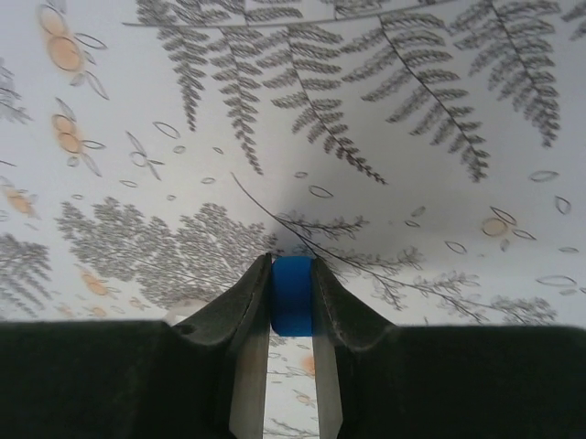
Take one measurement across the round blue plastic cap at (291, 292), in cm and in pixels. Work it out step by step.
True span ≈ 3.0 cm
Edge pixels: (291, 257), (291, 336)
Span in the image = 336 - 257 = 79 px
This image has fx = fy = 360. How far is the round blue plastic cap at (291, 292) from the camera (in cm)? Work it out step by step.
Distance = focal length × true span / span in the image = 360 × 3.0 / 79 = 13.7 cm
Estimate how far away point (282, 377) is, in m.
0.209
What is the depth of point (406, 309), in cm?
15.1
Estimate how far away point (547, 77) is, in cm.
9.0
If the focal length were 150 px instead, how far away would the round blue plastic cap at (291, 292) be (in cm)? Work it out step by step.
Distance = focal length × true span / span in the image = 150 × 3.0 / 79 = 5.7 cm
